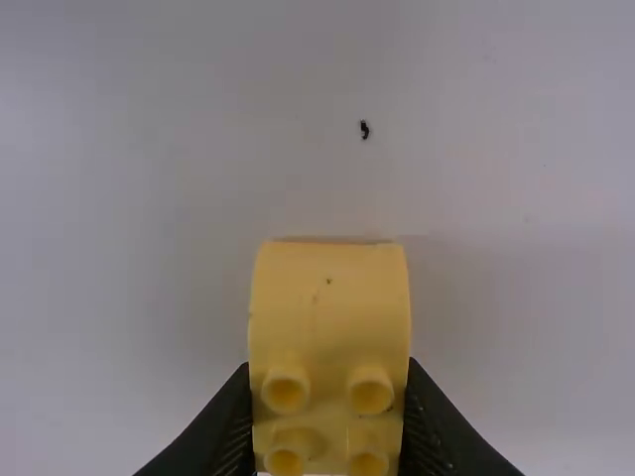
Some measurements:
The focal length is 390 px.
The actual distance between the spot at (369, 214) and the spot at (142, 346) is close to 69 millimeters.
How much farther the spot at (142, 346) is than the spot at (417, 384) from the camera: 25 millimeters.
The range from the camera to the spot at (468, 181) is 90 millimeters.
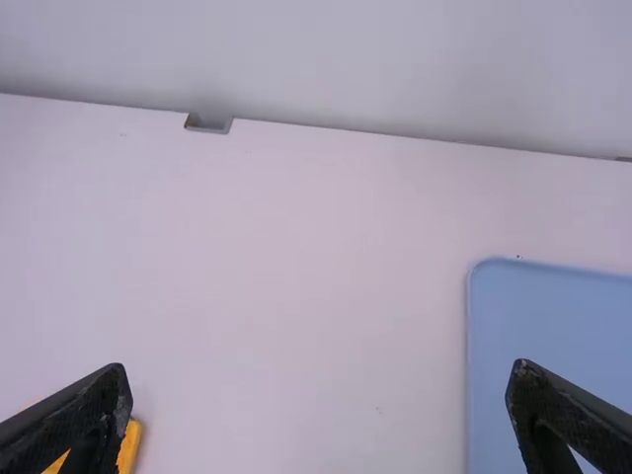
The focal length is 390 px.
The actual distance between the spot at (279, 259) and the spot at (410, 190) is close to 186 millimeters.
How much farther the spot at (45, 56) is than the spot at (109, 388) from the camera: 443 millimeters.
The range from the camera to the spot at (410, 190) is 486 millimeters.
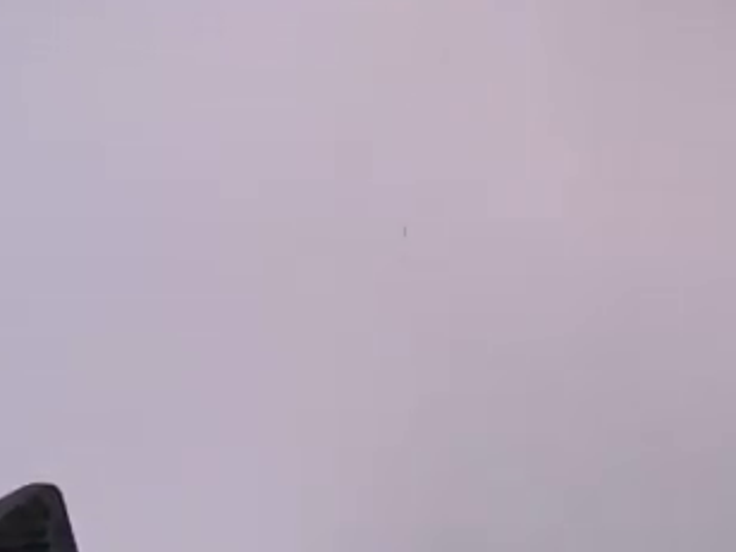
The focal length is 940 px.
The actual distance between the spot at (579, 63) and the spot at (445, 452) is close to 171 millimeters.
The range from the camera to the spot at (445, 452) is 342 millimeters.
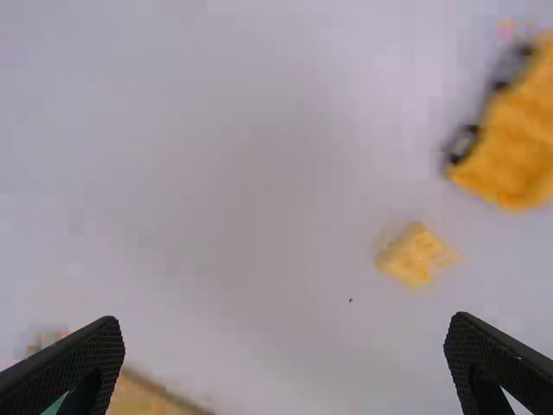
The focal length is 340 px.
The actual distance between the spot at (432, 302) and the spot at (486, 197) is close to 94 millimeters.
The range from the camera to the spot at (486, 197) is 212 millimeters.
